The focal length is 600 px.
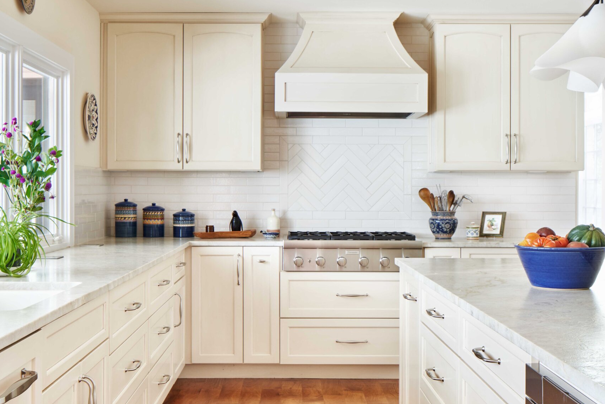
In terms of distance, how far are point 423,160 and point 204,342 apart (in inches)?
79.9

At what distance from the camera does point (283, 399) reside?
11.7 ft

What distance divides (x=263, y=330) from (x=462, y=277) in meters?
1.98

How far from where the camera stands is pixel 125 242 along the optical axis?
387 cm

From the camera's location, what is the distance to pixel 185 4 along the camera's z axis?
393 centimetres

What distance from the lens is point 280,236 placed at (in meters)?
4.22

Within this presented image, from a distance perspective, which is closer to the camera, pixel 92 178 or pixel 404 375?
pixel 404 375

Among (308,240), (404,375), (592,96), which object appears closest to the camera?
(404,375)

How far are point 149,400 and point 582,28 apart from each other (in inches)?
93.5

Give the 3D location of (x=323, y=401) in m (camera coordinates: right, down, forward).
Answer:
(0.12, 1.19, 3.55)

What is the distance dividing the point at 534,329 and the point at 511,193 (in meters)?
3.33

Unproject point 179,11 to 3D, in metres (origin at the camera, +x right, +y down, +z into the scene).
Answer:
(-0.83, -1.28, 4.08)

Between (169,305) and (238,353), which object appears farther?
(238,353)

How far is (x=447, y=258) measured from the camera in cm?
309

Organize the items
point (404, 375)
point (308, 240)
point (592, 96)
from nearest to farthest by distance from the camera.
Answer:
point (404, 375), point (308, 240), point (592, 96)

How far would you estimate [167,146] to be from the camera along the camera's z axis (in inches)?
162

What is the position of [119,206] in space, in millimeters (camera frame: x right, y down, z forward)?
(-1279, 32, 4212)

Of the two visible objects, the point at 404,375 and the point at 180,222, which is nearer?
the point at 404,375

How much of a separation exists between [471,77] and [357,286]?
163cm

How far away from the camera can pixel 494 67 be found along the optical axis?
4124mm

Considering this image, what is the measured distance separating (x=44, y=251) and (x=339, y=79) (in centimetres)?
205

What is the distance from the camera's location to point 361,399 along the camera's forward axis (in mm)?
3589

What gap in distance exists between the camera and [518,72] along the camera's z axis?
13.5ft
